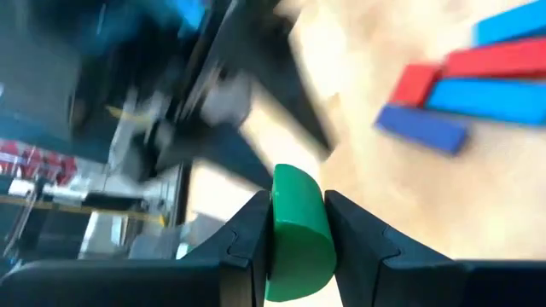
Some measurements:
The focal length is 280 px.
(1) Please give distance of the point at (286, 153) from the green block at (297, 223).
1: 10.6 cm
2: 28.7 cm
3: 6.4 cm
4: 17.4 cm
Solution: 2
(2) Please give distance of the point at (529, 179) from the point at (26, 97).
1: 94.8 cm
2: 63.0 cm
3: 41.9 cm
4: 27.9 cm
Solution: 4
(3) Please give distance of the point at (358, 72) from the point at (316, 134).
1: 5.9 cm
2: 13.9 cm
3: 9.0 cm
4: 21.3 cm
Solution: 4
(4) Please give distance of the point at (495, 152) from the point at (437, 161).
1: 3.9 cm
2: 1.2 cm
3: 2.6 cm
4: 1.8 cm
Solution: 1
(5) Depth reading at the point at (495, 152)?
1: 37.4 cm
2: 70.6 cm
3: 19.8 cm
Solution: 3
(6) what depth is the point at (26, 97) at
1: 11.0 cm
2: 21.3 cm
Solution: 1
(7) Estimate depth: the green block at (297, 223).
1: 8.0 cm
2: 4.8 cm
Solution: 1
